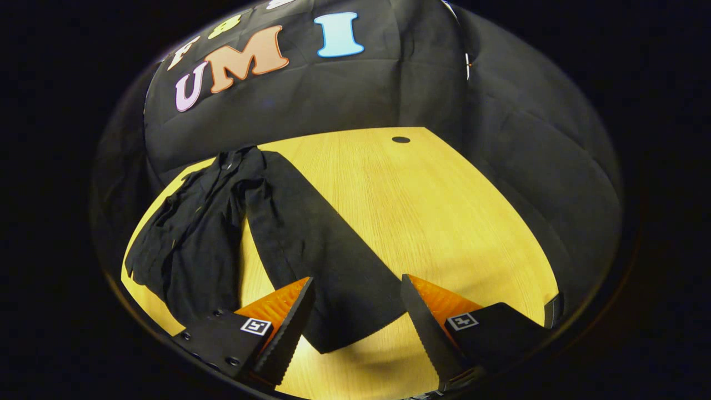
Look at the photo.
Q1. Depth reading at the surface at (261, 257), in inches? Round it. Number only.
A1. 8

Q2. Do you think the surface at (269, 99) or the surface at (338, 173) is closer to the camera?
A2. surface at (338, 173)

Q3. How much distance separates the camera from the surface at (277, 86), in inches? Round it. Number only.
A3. 18

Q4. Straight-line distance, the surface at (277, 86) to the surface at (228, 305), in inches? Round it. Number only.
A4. 29

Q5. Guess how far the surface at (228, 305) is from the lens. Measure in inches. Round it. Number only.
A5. 6

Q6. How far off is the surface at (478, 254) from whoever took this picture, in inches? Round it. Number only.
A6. 7

